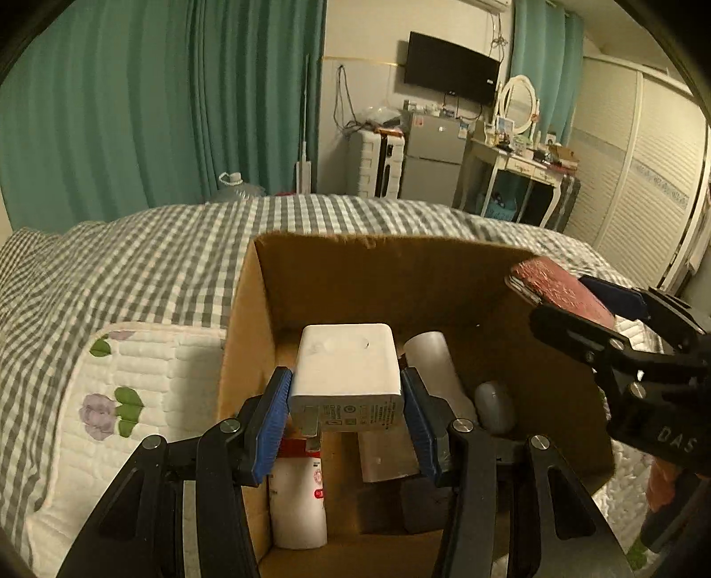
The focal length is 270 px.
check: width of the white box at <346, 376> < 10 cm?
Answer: yep
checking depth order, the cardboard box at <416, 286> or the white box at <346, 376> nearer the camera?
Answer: the white box
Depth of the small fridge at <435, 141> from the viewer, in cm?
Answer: ~141.3 cm
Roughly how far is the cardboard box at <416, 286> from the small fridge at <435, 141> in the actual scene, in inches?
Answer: ~64.7 in
